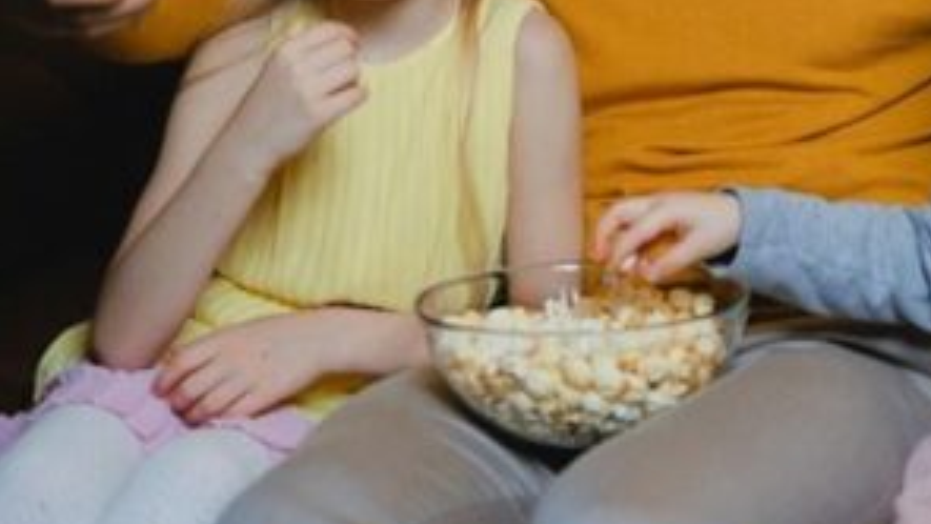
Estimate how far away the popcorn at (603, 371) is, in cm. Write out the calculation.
Opposite edges: (420, 313), (743, 331)
Physical span ≈ 22.6 cm
Span in the image = √((743 - 420)² + (331 - 313)²) = 324 px
Focal length ≈ 2760 px
Distance = focal length × physical span / span in the image = 2760 × 22.6 / 324 = 192.5 cm
